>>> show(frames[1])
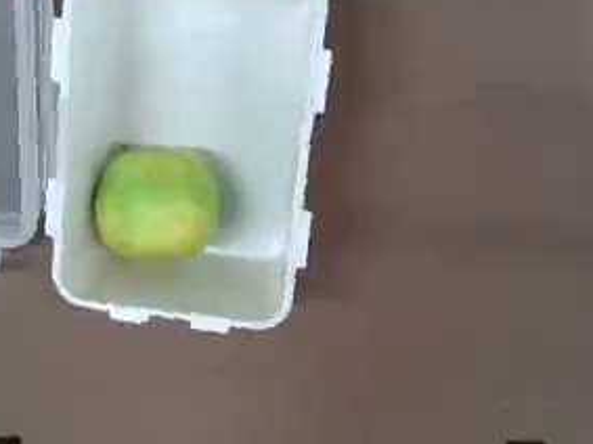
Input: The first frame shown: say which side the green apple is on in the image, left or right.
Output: left
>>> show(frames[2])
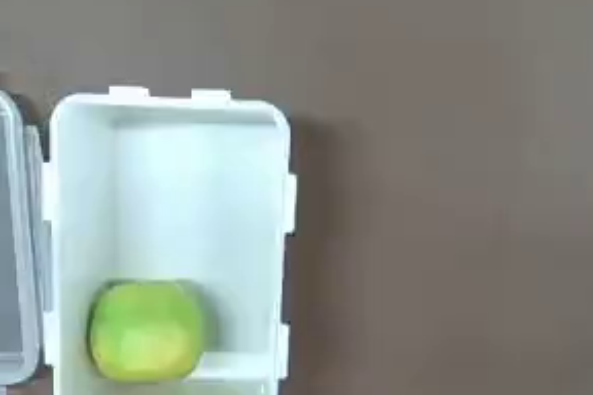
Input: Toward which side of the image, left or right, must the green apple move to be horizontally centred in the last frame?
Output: right
